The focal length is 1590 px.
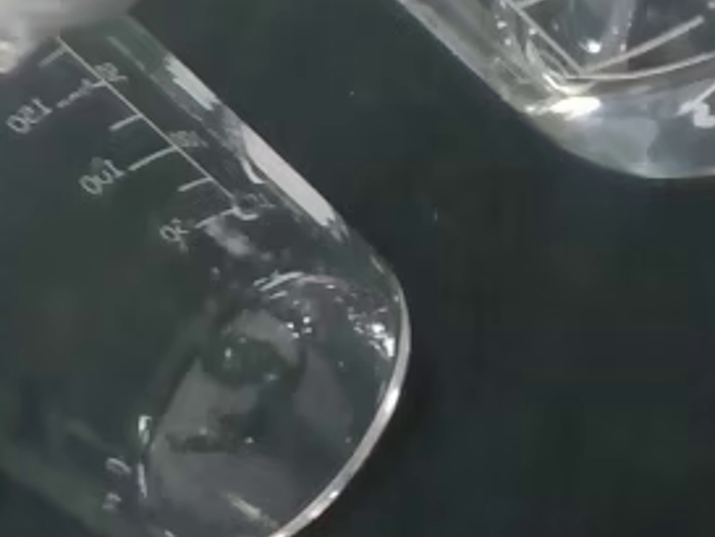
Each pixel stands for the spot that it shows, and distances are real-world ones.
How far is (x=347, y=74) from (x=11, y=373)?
0.12m

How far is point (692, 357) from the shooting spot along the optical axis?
218 mm

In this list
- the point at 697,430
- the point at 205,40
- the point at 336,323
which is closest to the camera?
the point at 697,430

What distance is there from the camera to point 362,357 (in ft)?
0.82

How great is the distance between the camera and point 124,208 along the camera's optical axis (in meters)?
0.22

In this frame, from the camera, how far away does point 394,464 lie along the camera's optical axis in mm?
242

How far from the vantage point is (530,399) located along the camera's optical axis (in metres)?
0.23

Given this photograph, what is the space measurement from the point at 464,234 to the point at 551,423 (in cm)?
4.7

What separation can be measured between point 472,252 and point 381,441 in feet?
0.12

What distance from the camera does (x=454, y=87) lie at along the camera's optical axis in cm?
29.0

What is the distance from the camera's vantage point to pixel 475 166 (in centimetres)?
27.3

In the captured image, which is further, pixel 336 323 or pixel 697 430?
pixel 336 323

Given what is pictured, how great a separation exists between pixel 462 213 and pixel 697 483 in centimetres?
7.8

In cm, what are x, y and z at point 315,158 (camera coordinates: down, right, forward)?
(-2.1, -0.8, 30.6)

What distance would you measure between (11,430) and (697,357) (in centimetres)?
9.6

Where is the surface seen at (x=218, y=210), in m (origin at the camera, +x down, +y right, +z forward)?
(-0.008, -0.020, 0.231)

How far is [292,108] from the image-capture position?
1.057 feet

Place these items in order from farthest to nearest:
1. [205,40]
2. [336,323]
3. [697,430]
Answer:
[205,40], [336,323], [697,430]

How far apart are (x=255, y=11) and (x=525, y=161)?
11.1 centimetres

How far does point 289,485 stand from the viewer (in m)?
0.24

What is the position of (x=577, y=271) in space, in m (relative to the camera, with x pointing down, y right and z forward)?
(0.000, 0.033, 0.242)

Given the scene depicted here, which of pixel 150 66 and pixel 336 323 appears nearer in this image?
pixel 150 66
